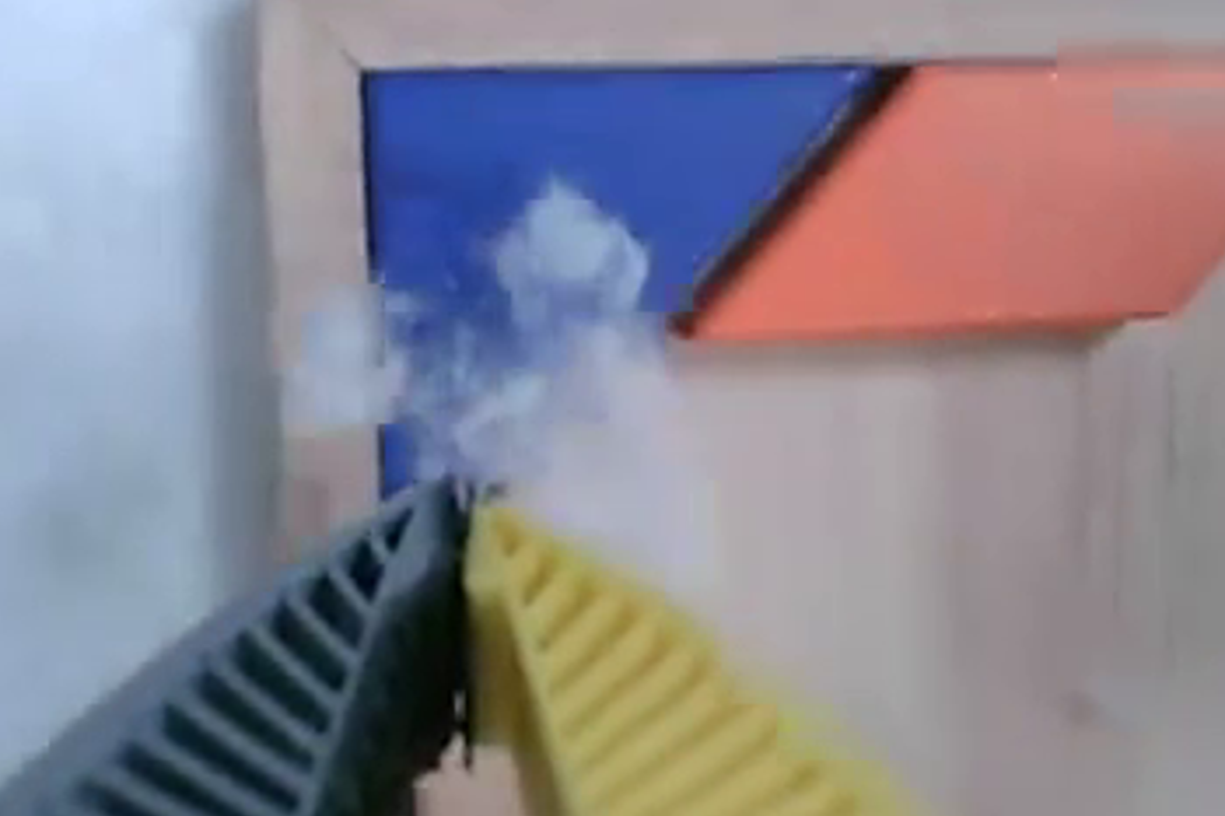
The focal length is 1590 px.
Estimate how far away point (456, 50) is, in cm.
13.9
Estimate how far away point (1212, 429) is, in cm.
15.1
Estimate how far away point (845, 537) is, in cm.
14.7
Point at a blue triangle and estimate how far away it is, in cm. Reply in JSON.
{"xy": [589, 131], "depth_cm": 14.0}
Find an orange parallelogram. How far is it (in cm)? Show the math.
Pixel: (1027, 197)
Edge pixels: (1027, 63), (1037, 336)
Apparent span = sqrt((1037 - 1027)^2 + (336 - 63)^2) = 273 px
True span: about 2.5 cm
Depth = focal length * true span / apparent span = 1590 * 2.5 / 273 = 14.6 cm
